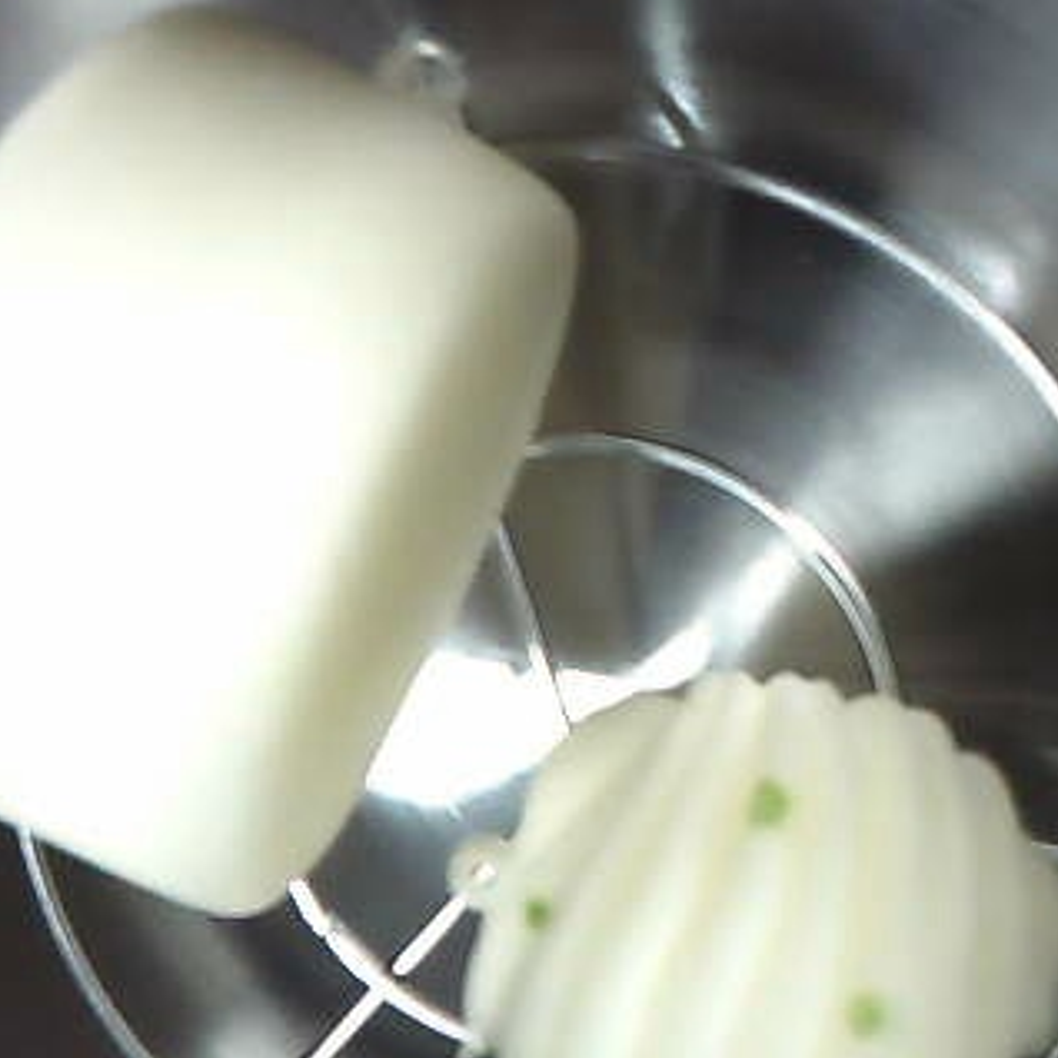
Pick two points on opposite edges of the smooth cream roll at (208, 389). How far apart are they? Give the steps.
Real size ≈ 5.4 cm
Endpoints: (9, 822), (352, 78)
Size in pixels = sqrt((352 - 9)^2 + (822 - 78)^2) = 819 px
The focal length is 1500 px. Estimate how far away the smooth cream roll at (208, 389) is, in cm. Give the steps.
Depth = focal length * real size / size in pixels = 1500 * 5.4 / 819 = 9.9 cm
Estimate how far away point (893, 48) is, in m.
0.135
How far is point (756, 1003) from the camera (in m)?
0.103
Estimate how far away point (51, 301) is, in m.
0.091
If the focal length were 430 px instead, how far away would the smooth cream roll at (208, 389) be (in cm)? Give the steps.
Depth = focal length * real size / size in pixels = 430 * 5.4 / 819 = 2.8 cm
